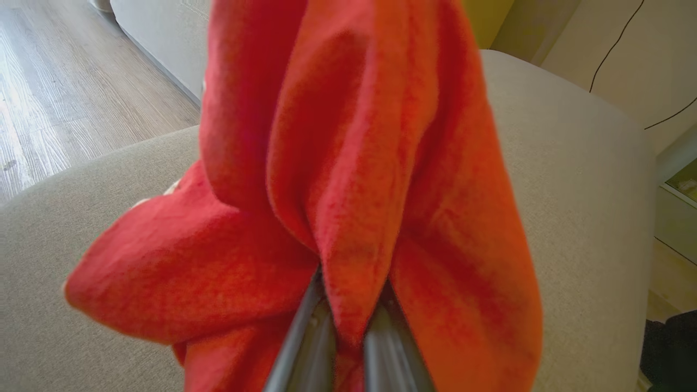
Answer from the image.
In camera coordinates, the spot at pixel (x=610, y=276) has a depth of 0.246 meters.
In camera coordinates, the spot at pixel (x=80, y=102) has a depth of 0.872 meters.
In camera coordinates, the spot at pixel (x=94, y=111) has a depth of 0.851 meters.
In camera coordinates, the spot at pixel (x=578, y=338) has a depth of 0.203 meters.
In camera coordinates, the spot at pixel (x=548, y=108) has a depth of 0.475 meters.
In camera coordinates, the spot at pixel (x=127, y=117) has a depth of 0.853 meters.
